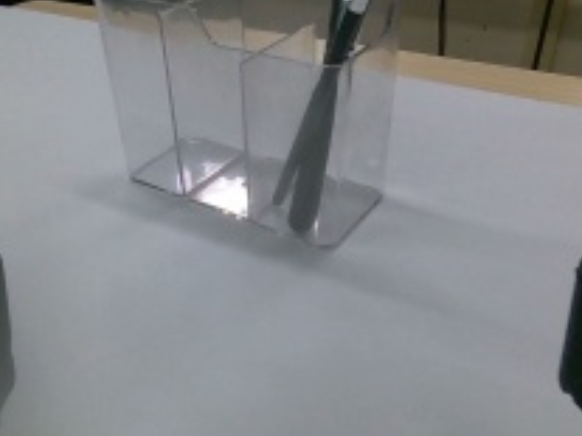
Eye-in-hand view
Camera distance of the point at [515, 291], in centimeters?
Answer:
approx. 25cm
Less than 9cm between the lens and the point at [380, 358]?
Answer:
nope
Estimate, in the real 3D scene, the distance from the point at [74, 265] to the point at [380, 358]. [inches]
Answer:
approx. 5in
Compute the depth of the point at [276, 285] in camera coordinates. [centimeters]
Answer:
approx. 26cm
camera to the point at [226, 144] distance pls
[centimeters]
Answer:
approx. 27cm
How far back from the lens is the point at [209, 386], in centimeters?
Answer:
approx. 21cm
